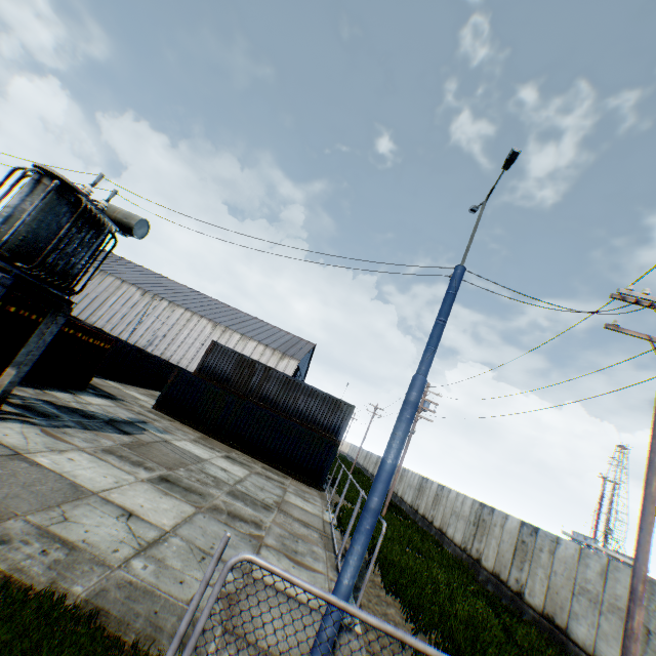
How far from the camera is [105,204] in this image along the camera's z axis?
1075 centimetres

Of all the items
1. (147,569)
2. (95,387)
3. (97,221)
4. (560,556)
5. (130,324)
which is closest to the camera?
(147,569)

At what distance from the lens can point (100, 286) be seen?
173 ft

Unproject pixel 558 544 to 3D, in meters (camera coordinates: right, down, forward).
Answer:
(9.25, 8.71, 13.18)

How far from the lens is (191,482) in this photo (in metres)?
11.2

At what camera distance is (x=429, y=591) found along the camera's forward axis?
10.9m

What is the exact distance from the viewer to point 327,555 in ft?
34.3

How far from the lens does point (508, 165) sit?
721 cm

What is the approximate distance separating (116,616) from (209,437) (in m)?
17.6

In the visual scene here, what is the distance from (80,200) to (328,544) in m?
13.6

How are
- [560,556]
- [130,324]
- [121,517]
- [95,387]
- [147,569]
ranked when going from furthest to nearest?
[130,324]
[95,387]
[560,556]
[121,517]
[147,569]

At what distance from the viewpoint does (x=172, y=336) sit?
165 feet

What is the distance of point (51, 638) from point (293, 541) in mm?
7381

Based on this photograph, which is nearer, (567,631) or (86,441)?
(86,441)

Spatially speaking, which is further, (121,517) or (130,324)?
(130,324)

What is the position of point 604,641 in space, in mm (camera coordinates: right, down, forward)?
(8527, 9666, 10125)

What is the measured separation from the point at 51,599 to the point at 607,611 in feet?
48.9

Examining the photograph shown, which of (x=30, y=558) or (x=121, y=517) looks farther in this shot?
(x=121, y=517)

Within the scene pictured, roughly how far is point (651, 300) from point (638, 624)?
645 centimetres

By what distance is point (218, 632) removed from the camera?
199 inches

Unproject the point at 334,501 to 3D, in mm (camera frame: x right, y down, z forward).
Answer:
(418, 10908, 20594)

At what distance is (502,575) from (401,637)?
17255 millimetres

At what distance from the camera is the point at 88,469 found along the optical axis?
8.47 metres
